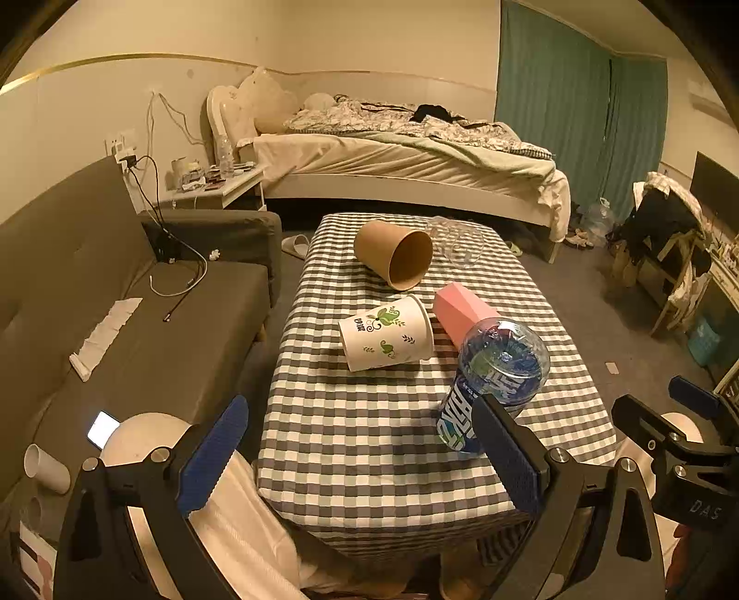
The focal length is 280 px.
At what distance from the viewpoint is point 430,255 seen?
0.399 metres

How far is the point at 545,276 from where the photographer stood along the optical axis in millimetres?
1466

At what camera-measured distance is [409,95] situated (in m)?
2.155

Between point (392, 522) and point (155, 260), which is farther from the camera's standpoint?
point (155, 260)

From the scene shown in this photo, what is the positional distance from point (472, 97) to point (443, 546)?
3.249m

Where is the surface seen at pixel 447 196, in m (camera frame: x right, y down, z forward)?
(0.478, -0.642, 1.393)

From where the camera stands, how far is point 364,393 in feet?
0.892

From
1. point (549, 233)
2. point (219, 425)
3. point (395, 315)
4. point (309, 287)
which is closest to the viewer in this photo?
point (219, 425)

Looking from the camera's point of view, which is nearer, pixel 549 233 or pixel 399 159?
pixel 399 159

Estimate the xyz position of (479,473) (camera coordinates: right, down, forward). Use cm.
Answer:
(10.6, 14.1, 20.7)

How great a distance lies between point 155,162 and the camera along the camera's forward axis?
0.872 metres

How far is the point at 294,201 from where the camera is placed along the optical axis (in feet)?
5.564

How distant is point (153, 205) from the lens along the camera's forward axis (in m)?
0.917

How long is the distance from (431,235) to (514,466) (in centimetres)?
51.6

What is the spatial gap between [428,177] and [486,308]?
130.6 cm

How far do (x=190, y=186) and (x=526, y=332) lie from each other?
49.31 inches

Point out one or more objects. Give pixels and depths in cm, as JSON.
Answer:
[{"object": "white paper cup", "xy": [386, 339], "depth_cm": 26.0}]

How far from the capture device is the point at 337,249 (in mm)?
480
